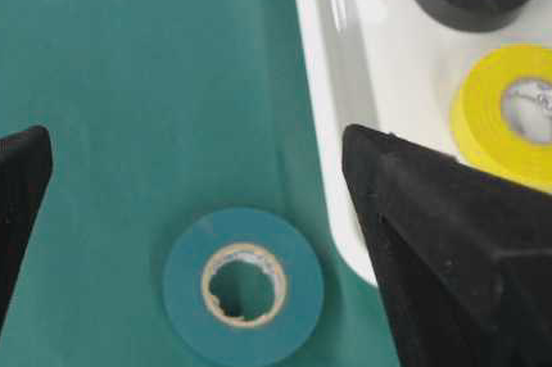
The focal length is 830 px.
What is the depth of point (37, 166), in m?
0.15
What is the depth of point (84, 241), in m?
0.39
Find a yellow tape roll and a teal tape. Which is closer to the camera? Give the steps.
Yellow tape roll: at (516, 81), depth ~ 41.2 cm
Teal tape: at (240, 347), depth ~ 35.2 cm
Compare the depths: 35.2 < 41.2
Closer: teal tape
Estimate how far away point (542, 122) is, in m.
0.42
